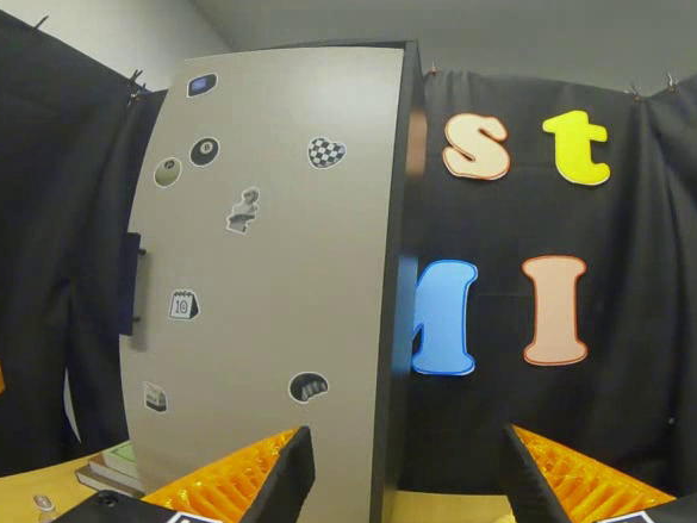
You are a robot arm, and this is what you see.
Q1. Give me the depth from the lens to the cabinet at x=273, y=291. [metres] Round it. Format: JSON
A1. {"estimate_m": 0.45}

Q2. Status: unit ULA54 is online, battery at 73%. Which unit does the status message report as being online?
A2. ULA54

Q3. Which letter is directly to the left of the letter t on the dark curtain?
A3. The letter s is directly to the left of the letter t.

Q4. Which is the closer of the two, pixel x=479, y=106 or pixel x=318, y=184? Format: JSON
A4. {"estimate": "pixel x=318, y=184"}

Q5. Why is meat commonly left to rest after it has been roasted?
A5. Resting allows the juices to redistribute, so that the meat remains moist when it is carved.

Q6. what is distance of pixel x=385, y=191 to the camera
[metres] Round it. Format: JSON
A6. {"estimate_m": 0.46}

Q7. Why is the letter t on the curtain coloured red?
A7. It is not red; it is yellow.

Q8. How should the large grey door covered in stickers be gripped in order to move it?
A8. By the dark handle on its left.

